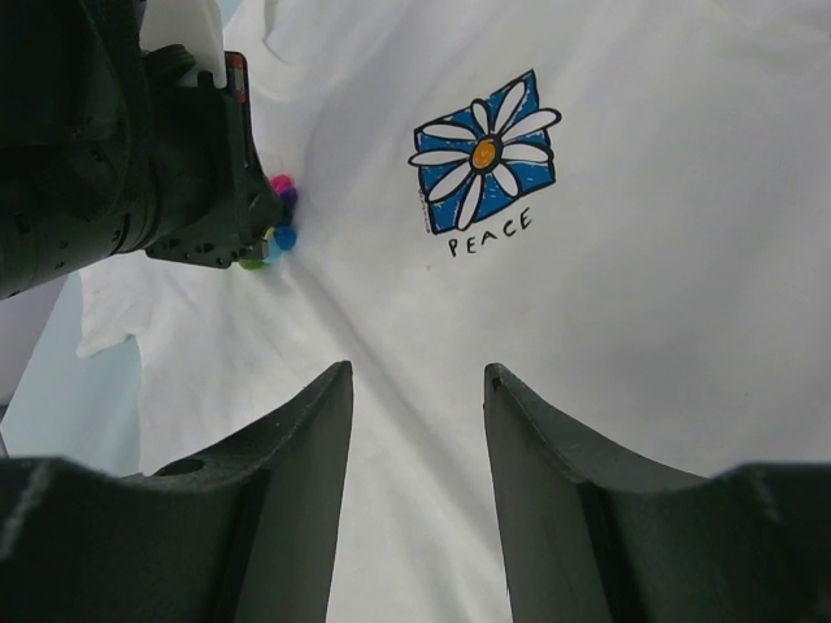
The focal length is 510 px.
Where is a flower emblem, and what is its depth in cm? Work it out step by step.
Location: (483, 155)
Endpoints: (421, 188), (560, 118)
Span in pixels = sqrt((560 - 421)^2 + (188 - 118)^2) = 156 px
True span: about 8.2 cm
Depth = focal length * true span / span in pixels = 510 * 8.2 / 156 = 26.8 cm
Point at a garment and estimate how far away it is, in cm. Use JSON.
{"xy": [569, 191], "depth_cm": 23.8}
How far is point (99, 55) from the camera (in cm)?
14.0
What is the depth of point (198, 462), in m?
0.08
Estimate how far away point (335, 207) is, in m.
0.33
